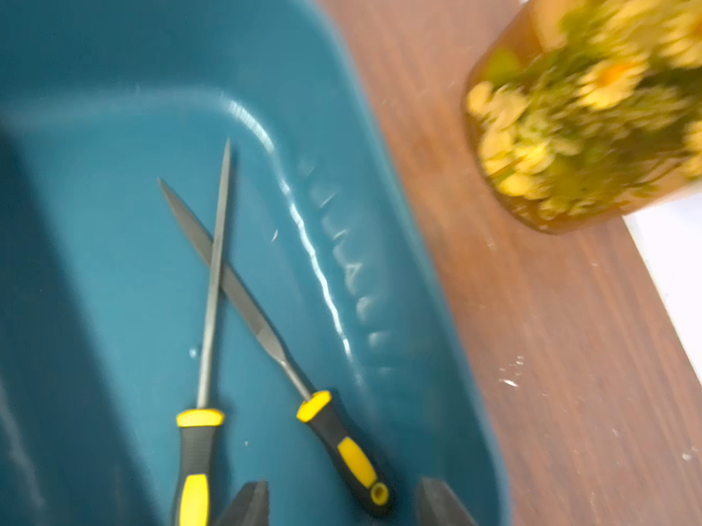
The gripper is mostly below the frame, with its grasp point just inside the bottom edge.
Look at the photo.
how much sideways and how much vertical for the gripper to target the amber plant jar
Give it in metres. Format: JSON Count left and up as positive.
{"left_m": -0.146, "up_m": 0.095}
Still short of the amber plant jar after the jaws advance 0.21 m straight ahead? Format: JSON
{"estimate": false}
